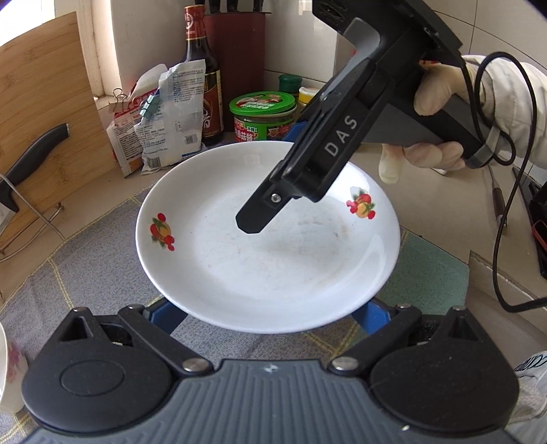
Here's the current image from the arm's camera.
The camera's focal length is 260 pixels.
[INFO] less depth (pixel (x=235, y=180) vs pixel (x=302, y=241)): pixel (x=302, y=241)
[INFO] sensor-to-pale glove at (x=427, y=157) distance: 14.3 cm
[INFO] pixel (x=369, y=304) vs pixel (x=224, y=247) farther: pixel (x=224, y=247)
